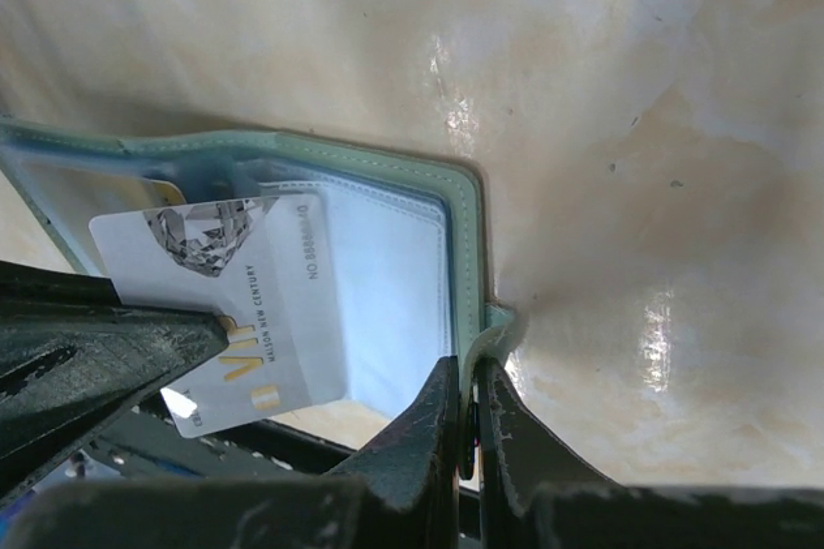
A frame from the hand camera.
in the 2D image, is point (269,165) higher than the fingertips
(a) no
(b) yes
b
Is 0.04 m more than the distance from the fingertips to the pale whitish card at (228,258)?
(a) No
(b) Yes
a
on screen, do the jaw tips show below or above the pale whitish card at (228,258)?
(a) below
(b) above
a
